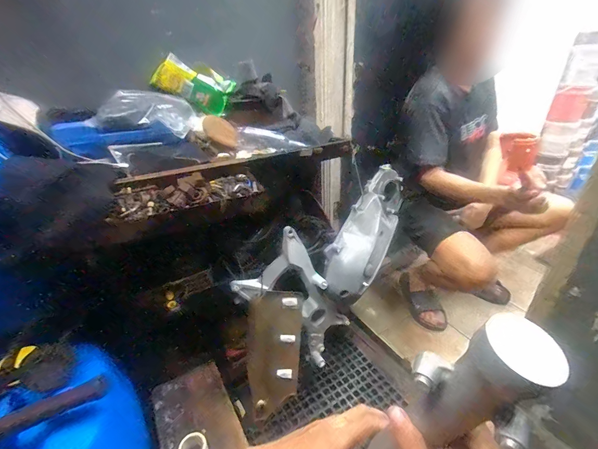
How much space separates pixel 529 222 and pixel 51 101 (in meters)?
1.47

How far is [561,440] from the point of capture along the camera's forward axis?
1.924 feet

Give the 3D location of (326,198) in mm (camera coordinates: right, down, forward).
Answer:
(105, -99, 1138)

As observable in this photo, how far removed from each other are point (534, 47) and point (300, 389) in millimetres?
2019

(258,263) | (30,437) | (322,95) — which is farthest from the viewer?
(322,95)

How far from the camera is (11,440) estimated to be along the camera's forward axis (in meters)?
0.42

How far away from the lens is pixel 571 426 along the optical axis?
56.9cm

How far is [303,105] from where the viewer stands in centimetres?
97.2

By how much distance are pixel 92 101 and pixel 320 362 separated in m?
0.98

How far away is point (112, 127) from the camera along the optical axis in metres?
0.65

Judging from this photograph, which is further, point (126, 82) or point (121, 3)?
point (126, 82)

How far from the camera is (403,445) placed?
0.814ft

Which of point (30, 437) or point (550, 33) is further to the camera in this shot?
point (550, 33)

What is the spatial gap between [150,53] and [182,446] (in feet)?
2.98

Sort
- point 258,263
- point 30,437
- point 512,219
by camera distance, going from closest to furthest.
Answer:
1. point 30,437
2. point 258,263
3. point 512,219

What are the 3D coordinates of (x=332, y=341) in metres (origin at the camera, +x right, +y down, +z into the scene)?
(0.116, 0.411, 1.041)

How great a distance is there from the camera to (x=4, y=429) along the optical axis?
0.42 meters

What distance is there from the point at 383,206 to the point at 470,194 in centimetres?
26.4

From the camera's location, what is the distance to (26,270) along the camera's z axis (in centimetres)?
45.1

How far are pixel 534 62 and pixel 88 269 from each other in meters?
2.20

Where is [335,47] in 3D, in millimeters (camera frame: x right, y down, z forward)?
(112, -534, 902)

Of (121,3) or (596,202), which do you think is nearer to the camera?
(596,202)

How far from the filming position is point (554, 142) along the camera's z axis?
1724 mm
